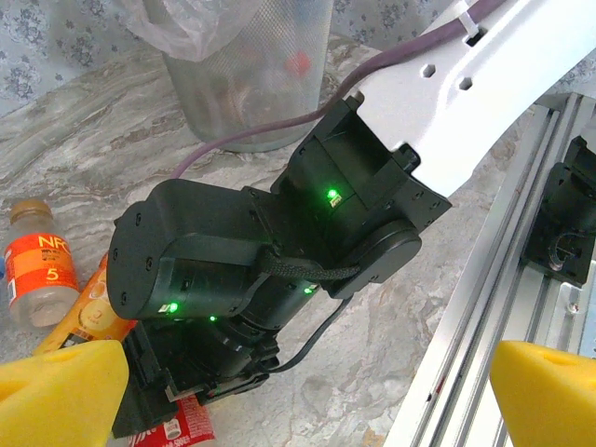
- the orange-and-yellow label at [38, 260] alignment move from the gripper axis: 262 mm left, 113 mm down
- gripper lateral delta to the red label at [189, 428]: 88 mm left
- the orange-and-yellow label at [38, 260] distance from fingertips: 368 mm
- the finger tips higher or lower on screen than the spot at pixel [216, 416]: higher
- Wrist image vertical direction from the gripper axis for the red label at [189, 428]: down
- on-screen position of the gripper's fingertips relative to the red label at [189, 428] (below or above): above
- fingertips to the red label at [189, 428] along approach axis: 110 mm
